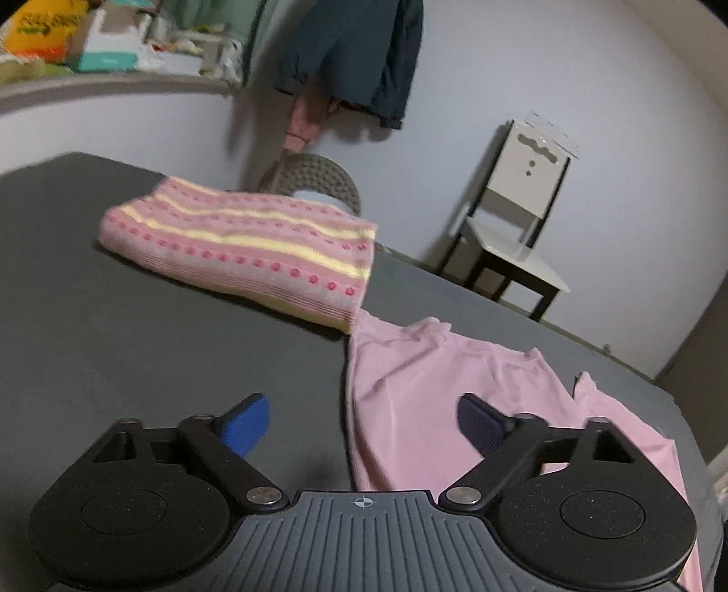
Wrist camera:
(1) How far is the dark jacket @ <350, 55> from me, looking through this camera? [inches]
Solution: 32.5
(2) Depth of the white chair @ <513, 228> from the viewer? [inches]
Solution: 56.3
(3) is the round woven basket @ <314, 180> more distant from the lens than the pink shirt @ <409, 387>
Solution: Yes.
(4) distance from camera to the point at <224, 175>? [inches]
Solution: 46.9
